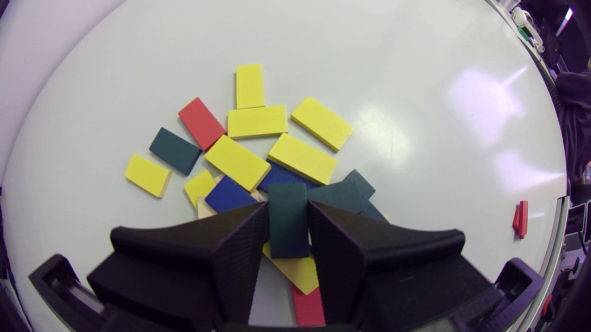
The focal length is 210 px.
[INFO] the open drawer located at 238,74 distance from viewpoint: Open drawer not found
[INFO] pixel of the dark green brick: 288,221
